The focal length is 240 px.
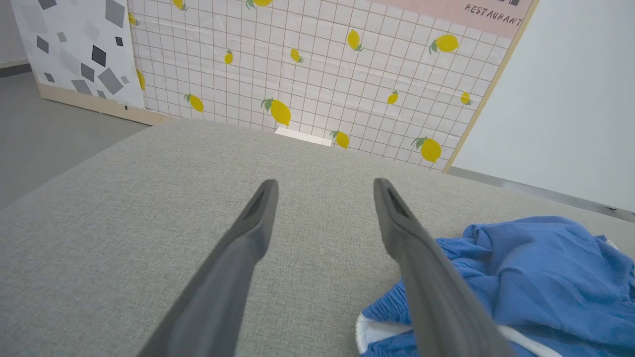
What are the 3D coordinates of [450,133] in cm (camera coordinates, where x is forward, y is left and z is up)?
(87.4, -49.1, 13.0)

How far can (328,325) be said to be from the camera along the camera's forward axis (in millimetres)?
179

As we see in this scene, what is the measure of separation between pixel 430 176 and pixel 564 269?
251 mm

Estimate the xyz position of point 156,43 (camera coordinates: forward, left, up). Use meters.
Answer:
(0.865, 0.582, 0.456)

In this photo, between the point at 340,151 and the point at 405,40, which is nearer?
the point at 340,151

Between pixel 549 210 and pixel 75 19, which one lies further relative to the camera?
pixel 75 19

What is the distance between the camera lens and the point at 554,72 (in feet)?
2.791

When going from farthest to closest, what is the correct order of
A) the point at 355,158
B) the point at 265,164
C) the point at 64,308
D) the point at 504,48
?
the point at 504,48 → the point at 355,158 → the point at 265,164 → the point at 64,308

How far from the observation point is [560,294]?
0.528ft

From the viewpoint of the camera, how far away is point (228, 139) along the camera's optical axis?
0.391 meters

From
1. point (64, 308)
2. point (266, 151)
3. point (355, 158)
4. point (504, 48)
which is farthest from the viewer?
point (504, 48)

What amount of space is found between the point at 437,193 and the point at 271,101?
0.721 metres

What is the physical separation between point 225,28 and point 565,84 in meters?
1.255

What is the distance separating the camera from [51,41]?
91.3 centimetres

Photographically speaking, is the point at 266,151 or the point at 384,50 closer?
the point at 266,151

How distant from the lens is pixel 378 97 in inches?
33.45

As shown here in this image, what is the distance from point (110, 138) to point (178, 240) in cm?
103.4

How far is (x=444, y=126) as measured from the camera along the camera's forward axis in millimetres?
865

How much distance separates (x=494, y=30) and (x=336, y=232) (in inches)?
32.79

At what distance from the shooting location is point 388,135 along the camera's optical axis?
3.004 ft

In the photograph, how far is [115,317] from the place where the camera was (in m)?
0.159

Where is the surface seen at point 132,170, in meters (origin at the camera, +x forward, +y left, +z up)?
(0.291, 0.225, -0.003)

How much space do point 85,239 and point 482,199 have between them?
1.624 ft
